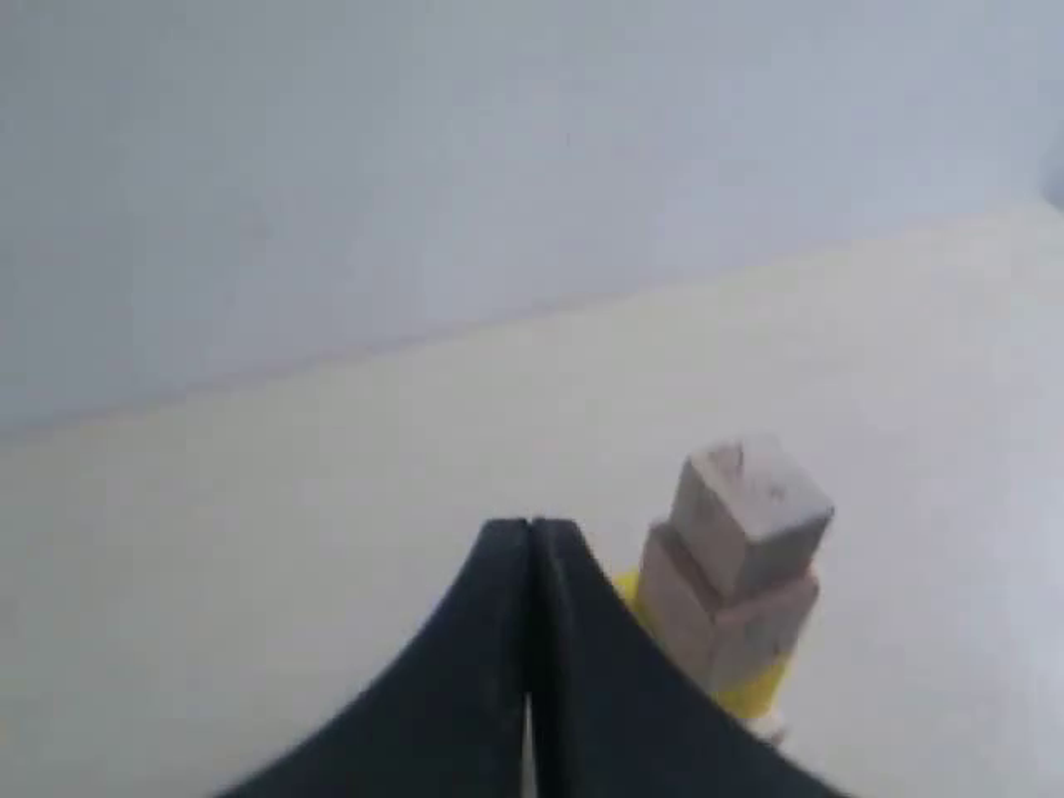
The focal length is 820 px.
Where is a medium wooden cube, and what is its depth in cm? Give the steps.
Position in the image: (722, 644)
Edges: (638, 591), (796, 644)
Apparent size = sqrt((796 - 638)^2 + (644 - 591)^2) = 167 px
Real size ≈ 6.8 cm
Distance = focal length * real size / apparent size = 820 * 6.8 / 167 = 33.4 cm
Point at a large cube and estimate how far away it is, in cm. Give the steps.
Position in the image: (752, 516)
Edges: (709, 449), (793, 577)
Apparent size = sqrt((793 - 709)^2 + (577 - 449)^2) = 153 px
Real size ≈ 5.8 cm
Distance = focal length * real size / apparent size = 820 * 5.8 / 153 = 31.1 cm
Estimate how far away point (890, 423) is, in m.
0.684
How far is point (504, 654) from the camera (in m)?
0.081
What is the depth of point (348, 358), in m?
0.672
